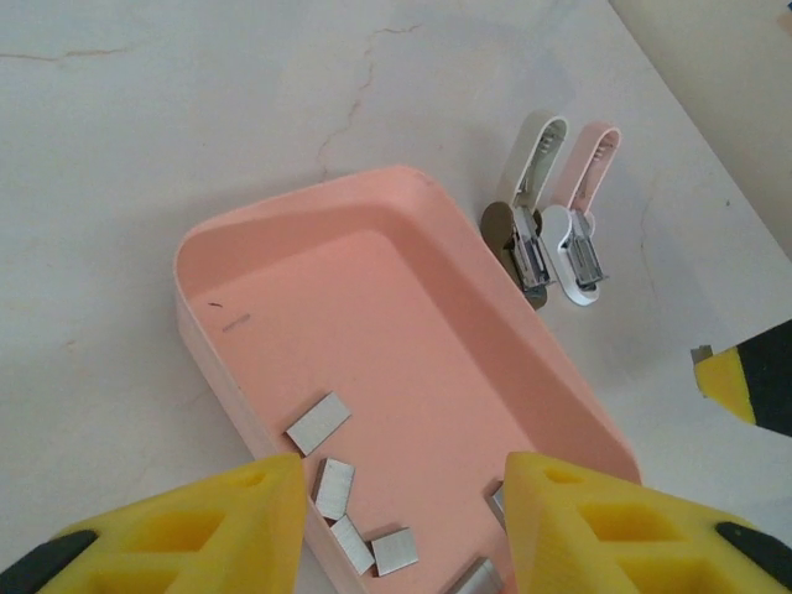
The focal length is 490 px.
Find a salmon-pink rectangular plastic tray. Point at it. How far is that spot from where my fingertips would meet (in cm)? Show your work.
Where the fingertips would meet: pixel (404, 477), depth ≈ 9.4 cm
Salmon-pink rectangular plastic tray: pixel (355, 285), depth ≈ 23.2 cm
Forward = object depth − fingertip depth = 23.2 − 9.4 = 13.8 cm
Right of the fingertips ≈ -2.1 cm
Down from the fingertips ≈ -4.0 cm
Distance = √(forward² + right² + down²) = √(13.8² + (-2.1)² + (-4.0)²) = 14.5 cm
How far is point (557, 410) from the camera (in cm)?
22.3
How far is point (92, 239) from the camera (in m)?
0.18
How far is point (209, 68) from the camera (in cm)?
25.0
